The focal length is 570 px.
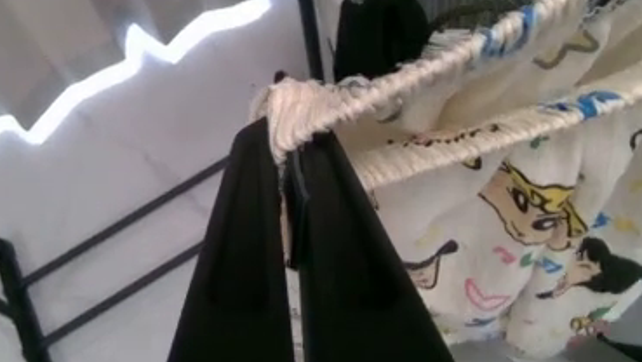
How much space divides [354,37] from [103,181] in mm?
749

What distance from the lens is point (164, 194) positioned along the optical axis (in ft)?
3.93

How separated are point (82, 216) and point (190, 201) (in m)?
0.25

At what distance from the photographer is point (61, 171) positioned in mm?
1248

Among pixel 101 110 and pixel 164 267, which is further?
pixel 101 110

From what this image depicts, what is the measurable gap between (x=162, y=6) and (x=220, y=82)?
9.41 inches

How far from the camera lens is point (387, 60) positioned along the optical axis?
0.73 m

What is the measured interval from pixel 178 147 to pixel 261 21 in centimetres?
40.4

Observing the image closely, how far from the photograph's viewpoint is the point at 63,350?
3.438 feet

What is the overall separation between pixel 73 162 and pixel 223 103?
377mm

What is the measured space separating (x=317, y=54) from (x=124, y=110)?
1.963ft

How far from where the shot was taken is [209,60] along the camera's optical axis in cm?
137.4

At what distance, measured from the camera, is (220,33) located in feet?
4.64

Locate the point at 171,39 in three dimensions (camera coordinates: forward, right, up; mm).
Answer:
(1398, -382, 363)

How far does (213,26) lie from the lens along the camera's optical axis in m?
1.42

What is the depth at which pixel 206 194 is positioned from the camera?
1.19m

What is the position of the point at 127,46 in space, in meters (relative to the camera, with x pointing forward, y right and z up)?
(1.381, -0.493, 0.344)

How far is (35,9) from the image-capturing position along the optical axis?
1152 mm

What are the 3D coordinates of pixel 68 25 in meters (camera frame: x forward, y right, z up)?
(1.222, -0.581, 0.359)
